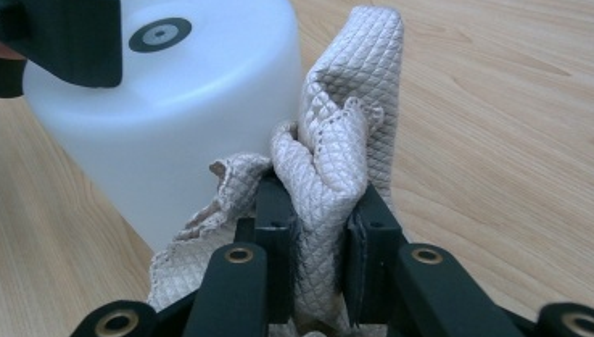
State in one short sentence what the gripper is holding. The gripper is holding a light grey quilted cloth.
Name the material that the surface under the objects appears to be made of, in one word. Wood
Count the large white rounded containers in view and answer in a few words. One container
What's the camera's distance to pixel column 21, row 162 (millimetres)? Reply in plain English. About 252 mm.
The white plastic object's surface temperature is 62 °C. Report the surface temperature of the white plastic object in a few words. 62 °C
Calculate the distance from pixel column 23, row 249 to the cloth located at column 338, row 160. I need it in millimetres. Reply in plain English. Straight line: 218 mm.
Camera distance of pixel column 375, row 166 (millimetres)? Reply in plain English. The camera is 101 mm from pixel column 375, row 166.
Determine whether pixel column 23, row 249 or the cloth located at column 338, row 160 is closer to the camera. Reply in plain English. The cloth located at column 338, row 160 is closer to the camera.
